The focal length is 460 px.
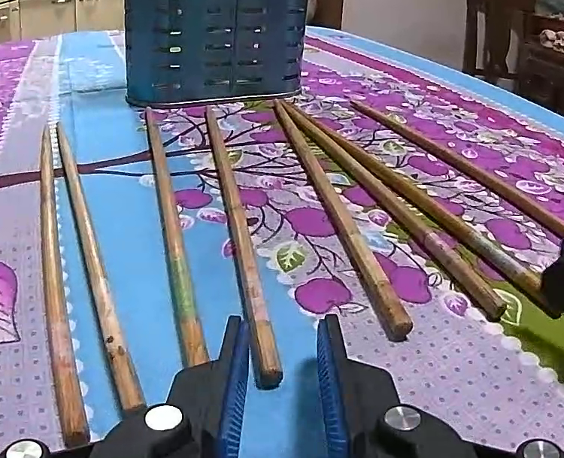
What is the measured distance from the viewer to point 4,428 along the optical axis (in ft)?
0.321

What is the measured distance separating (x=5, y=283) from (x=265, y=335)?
0.096m

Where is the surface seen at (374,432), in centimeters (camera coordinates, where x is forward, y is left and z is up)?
(7.7, -1.7, -3.7)

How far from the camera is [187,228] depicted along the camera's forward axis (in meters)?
0.188

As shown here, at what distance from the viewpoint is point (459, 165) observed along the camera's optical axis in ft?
0.856

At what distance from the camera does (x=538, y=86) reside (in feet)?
3.896

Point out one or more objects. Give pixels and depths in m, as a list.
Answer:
- blue holder (218,13): 0.301 m

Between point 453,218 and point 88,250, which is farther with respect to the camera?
point 453,218

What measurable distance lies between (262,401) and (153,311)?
49 mm

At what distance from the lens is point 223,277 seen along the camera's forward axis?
0.163m

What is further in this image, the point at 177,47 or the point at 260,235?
the point at 177,47

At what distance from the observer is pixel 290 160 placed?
10.00 inches

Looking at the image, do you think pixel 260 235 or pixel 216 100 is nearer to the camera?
pixel 260 235

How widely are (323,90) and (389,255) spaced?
24.7 cm

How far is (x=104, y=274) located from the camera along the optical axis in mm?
152

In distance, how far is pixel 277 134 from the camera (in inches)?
11.26

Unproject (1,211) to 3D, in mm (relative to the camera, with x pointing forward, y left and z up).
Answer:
(186, 130, 7)

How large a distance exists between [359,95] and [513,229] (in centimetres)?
22.0
